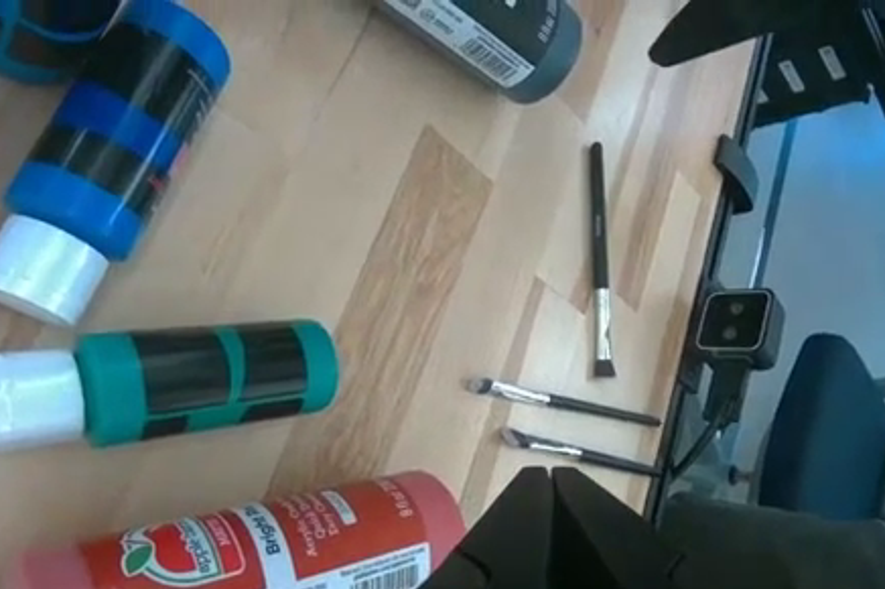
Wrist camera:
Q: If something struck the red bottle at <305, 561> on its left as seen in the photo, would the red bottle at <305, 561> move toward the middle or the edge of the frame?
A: the middle
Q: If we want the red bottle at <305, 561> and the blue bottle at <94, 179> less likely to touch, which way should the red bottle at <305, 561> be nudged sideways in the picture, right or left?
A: right
